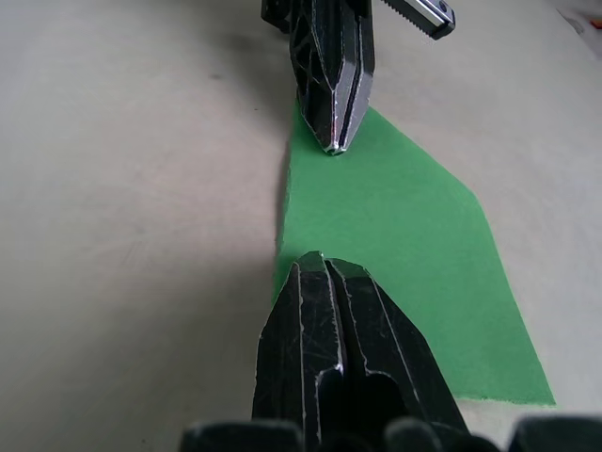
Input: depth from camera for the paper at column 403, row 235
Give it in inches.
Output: about 5 inches
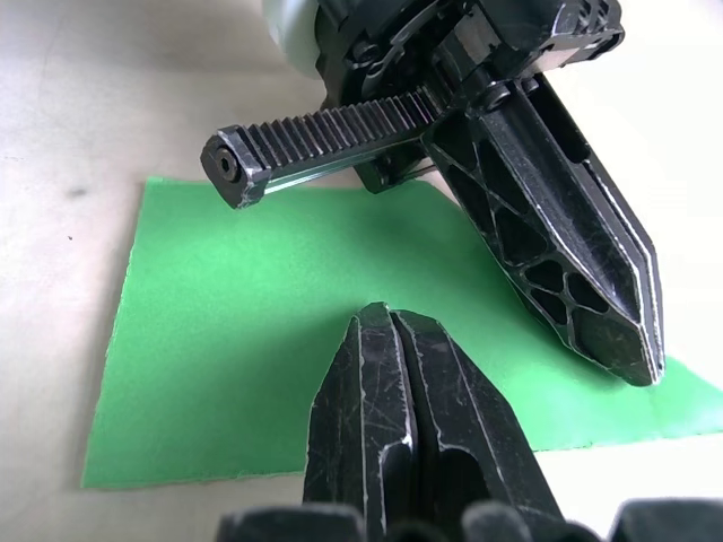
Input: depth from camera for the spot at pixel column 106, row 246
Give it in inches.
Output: about 4 inches
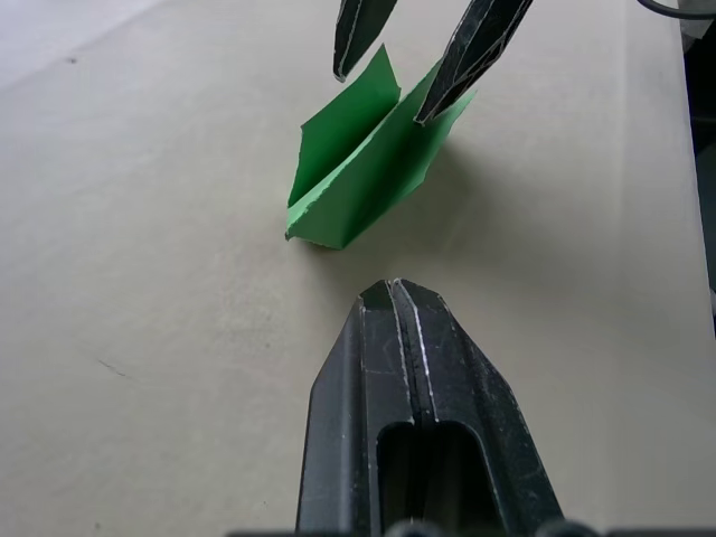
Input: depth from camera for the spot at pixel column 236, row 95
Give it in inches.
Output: about 9 inches
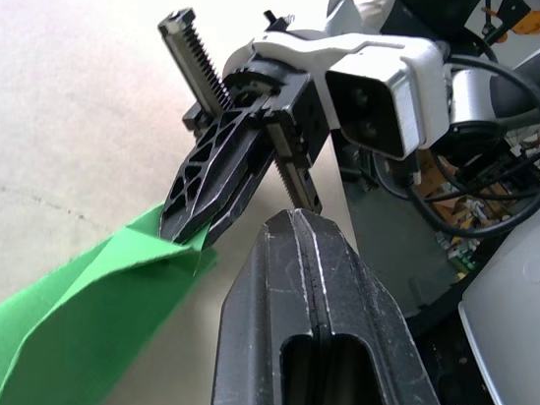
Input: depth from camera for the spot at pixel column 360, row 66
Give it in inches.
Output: about 6 inches
